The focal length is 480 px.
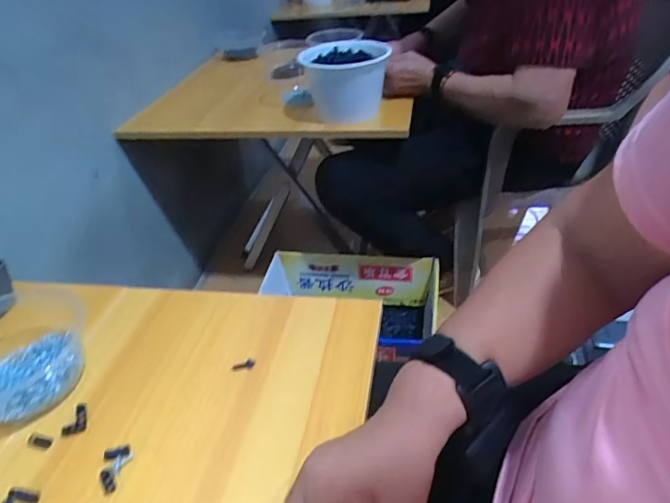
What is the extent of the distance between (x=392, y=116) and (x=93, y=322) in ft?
2.300

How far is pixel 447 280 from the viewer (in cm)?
114.7

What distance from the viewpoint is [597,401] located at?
284 millimetres

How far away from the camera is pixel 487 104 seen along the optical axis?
80.8 cm

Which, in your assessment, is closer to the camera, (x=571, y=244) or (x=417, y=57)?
(x=571, y=244)

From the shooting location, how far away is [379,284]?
44.24 inches

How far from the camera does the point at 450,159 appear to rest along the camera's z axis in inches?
37.72

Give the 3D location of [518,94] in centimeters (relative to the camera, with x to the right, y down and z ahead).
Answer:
(29.7, -25.4, 77.4)

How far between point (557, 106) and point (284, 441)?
27.73 inches

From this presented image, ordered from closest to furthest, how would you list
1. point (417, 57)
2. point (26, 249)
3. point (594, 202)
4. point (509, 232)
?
point (594, 202)
point (417, 57)
point (26, 249)
point (509, 232)

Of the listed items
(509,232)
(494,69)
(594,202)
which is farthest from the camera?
(509,232)

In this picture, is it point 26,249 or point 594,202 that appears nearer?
point 594,202

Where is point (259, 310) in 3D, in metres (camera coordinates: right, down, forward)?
(-0.079, 0.062, 0.502)

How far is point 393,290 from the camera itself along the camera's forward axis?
1123 mm

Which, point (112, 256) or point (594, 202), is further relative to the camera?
point (112, 256)

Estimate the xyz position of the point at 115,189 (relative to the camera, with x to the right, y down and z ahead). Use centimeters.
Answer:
(-48.5, -13.6, 105.9)

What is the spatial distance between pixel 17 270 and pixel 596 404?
1.243 meters

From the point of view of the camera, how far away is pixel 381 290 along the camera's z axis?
113.2 cm

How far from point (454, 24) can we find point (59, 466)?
1041mm

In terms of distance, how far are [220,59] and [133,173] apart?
404 mm

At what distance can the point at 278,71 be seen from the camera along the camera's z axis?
1056mm

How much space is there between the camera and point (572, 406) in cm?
31.2

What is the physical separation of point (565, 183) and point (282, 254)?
636mm
